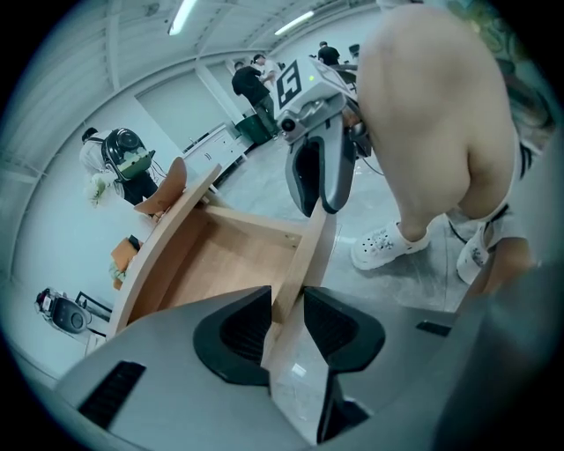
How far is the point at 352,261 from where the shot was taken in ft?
1.36

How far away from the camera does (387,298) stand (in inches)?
12.27

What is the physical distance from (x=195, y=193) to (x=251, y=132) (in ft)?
9.96

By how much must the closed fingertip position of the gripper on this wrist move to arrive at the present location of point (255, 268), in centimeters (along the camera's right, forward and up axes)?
(-4.6, 5.3, -0.3)

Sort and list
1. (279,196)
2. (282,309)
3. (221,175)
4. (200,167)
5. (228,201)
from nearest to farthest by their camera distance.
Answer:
1. (282,309)
2. (279,196)
3. (228,201)
4. (200,167)
5. (221,175)

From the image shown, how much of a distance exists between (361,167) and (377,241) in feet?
1.75

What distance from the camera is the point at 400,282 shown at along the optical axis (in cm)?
31.4

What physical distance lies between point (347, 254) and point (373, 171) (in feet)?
1.68

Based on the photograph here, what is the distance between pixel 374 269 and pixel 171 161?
2.94m

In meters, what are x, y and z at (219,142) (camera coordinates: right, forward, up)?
(-1.123, 1.945, 1.409)

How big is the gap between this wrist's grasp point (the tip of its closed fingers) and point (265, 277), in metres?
0.06

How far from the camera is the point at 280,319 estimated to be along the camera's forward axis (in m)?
0.09

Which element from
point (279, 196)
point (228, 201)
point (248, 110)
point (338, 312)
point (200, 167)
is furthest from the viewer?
point (248, 110)

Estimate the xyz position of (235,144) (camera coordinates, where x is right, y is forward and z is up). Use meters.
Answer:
(-0.923, 2.185, 1.497)

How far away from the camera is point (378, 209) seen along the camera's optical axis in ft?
1.62

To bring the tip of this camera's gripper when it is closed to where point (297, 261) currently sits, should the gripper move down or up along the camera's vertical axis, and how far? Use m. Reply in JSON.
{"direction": "up", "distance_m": 0.024}

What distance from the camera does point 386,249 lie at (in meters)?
0.34

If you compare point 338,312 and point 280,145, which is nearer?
point 338,312

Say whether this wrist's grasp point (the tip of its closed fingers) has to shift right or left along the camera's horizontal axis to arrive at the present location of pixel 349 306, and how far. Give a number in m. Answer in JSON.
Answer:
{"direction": "right", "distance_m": 0.030}

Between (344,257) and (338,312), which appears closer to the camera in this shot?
(338,312)

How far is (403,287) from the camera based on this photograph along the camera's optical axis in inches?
11.88

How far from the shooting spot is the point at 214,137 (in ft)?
6.08

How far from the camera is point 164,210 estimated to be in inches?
14.00

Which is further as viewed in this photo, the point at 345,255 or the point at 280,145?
the point at 280,145

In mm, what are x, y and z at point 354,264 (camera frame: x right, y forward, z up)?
(233, 408, -137)

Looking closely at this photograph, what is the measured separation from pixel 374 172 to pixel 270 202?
0.74 meters

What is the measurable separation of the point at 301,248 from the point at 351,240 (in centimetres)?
44.6
